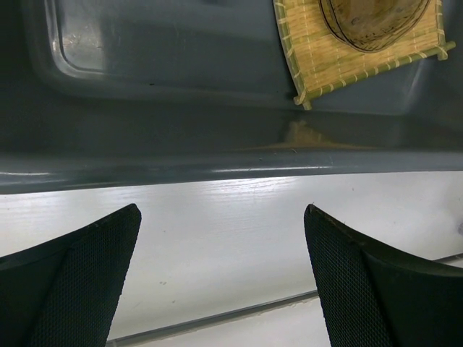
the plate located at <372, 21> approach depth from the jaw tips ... 24 centimeters
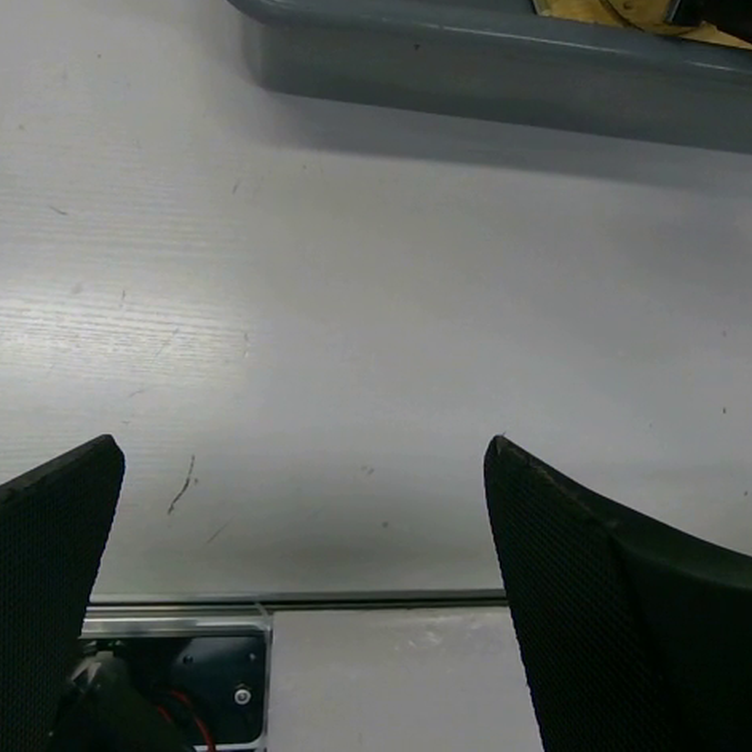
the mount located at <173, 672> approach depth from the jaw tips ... 2 centimeters
